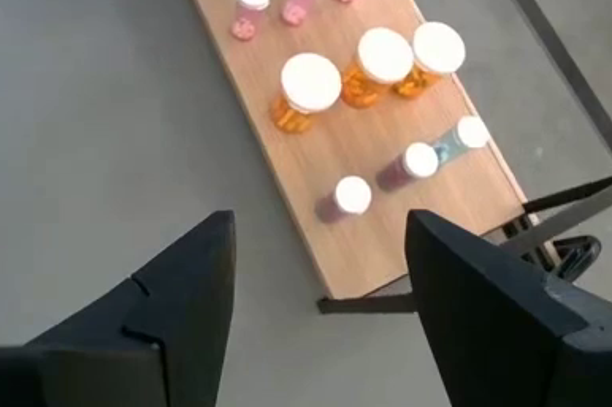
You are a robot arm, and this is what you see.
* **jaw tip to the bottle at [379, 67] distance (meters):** 0.30
